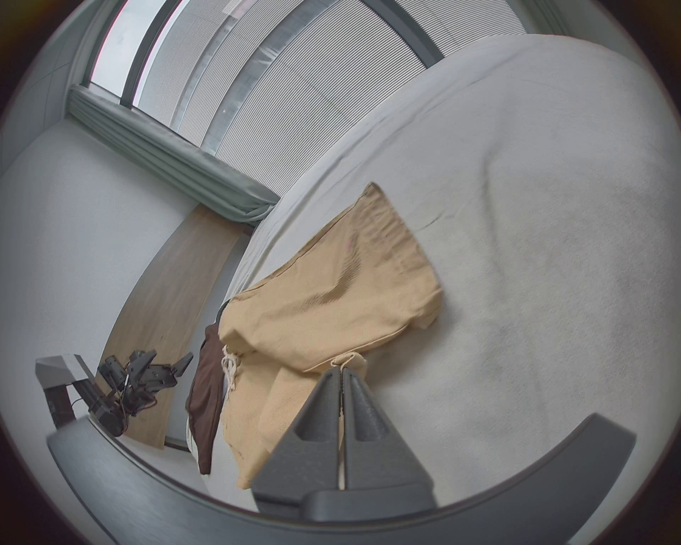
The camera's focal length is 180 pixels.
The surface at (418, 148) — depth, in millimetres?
~238 millimetres
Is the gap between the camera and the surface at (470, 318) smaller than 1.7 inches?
No
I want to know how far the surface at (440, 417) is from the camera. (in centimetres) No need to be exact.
~9 centimetres
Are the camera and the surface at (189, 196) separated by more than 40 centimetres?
Yes
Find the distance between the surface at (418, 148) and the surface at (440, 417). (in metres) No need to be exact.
~0.33 metres
